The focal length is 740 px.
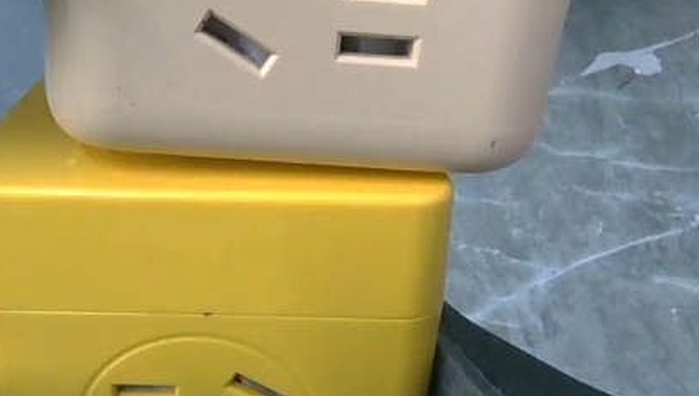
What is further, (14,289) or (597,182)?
(597,182)

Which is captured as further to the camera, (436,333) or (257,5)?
(436,333)

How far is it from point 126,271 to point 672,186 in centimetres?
30.8

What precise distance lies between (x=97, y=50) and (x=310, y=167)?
0.027 m

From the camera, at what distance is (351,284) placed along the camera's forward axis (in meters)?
0.085

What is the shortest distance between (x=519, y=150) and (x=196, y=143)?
3.5 centimetres

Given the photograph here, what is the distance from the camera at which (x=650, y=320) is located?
348mm

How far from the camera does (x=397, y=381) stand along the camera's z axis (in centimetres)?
9.1

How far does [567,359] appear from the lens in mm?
365

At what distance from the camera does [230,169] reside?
8.3 cm

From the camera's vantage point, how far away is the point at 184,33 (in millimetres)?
72

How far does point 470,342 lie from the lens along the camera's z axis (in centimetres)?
10.0

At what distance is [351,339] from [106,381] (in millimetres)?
30

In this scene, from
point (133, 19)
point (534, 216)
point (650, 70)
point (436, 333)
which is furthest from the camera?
point (534, 216)

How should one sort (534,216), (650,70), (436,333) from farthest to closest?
(534,216) > (650,70) > (436,333)

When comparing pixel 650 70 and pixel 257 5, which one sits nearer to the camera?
pixel 257 5

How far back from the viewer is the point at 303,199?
0.081m

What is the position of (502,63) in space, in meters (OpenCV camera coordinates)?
(0.015, -0.014, 0.077)

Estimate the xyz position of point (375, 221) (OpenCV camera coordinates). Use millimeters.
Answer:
(2, 3, 82)

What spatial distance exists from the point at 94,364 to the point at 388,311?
0.036m

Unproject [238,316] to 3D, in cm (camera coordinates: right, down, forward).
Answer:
(-1.3, 1.4, 8.5)

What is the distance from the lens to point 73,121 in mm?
76
